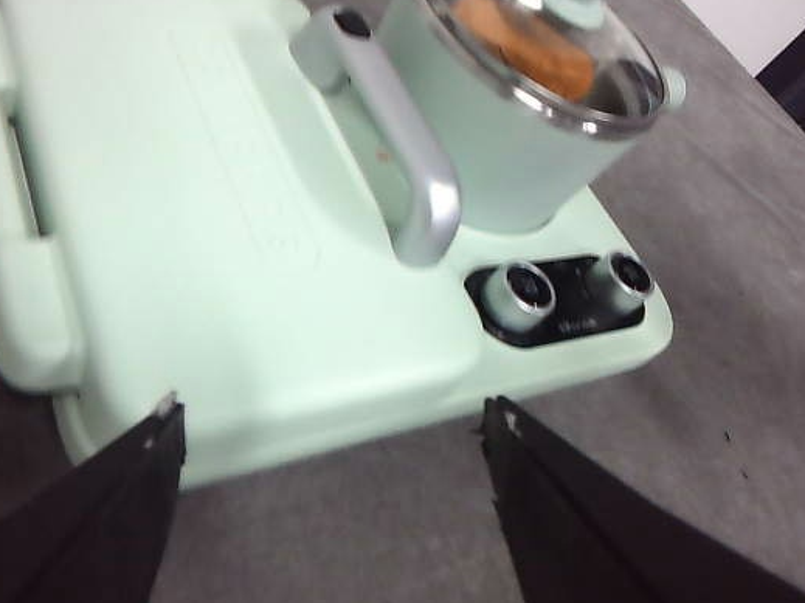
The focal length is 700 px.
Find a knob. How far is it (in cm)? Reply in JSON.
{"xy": [517, 292], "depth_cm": 34.9}
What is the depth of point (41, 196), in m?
0.266
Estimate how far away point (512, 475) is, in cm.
10.4
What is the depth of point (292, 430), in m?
0.262
